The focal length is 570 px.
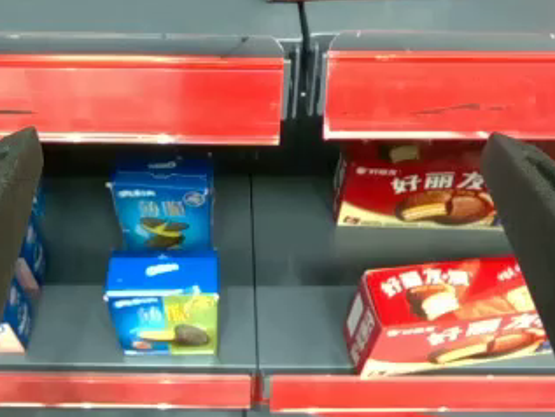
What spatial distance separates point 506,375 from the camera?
62.3 cm

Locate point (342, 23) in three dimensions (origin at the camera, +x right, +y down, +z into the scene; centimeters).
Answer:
(3.0, -8.6, 26.5)

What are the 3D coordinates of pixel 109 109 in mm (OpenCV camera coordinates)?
(-79, -46, 261)

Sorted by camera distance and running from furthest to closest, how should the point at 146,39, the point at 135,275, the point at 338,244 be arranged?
the point at 338,244, the point at 135,275, the point at 146,39

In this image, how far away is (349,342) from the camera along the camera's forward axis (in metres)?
0.619

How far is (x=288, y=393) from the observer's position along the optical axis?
627 millimetres

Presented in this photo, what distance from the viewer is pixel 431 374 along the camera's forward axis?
62.3 centimetres

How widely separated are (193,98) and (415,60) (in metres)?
0.102

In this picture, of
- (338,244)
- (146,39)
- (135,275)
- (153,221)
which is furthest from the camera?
(338,244)

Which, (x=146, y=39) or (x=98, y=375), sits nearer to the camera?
(x=146, y=39)

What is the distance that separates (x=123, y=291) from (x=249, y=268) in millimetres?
197

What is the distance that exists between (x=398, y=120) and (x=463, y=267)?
32.0 centimetres

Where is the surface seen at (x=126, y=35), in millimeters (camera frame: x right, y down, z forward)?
(-69, -79, 252)

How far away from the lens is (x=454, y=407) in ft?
2.149

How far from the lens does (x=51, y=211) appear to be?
0.680 metres

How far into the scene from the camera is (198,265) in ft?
1.688

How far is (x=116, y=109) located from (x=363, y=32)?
0.392ft

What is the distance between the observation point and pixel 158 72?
0.828ft

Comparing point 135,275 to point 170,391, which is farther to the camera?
point 170,391

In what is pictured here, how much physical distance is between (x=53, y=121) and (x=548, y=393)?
1.938ft

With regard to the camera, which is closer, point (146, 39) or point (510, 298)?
point (146, 39)

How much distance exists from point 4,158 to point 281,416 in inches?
25.61

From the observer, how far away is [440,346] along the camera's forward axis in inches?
22.53
